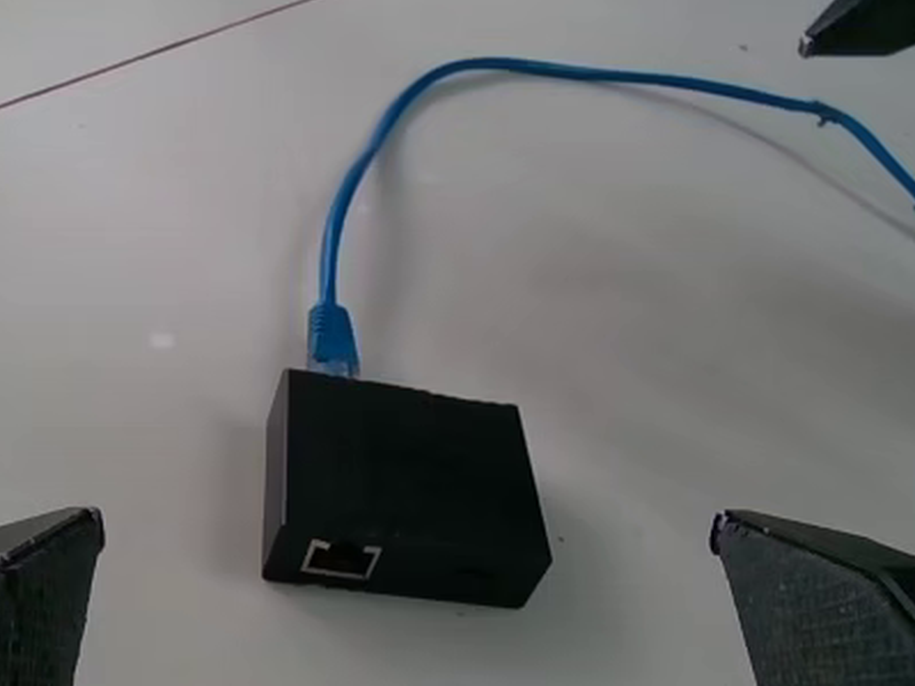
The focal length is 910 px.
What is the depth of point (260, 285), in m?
0.24
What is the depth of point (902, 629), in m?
0.07
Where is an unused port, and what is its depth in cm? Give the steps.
Position in the image: (333, 560)
Edges: (305, 555), (375, 564)
Size in the image = √((375 − 305)² + (564 − 555)²) = 71 px
Physical size ≈ 1.4 cm
Depth = focal length × physical size / size in the image = 910 × 1.4 / 71 = 17.9 cm
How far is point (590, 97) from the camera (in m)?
0.36
